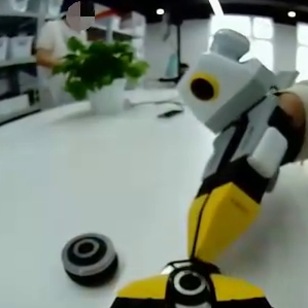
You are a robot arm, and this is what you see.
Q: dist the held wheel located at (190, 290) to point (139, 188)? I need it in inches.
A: ~6.5 in
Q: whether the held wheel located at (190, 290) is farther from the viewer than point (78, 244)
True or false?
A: false
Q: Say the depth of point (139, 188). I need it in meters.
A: ~0.264 m
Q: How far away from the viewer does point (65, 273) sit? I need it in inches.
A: ~5.6 in
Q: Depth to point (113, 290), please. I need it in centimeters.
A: ~12.9 cm
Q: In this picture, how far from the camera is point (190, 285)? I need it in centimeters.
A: ~11.1 cm
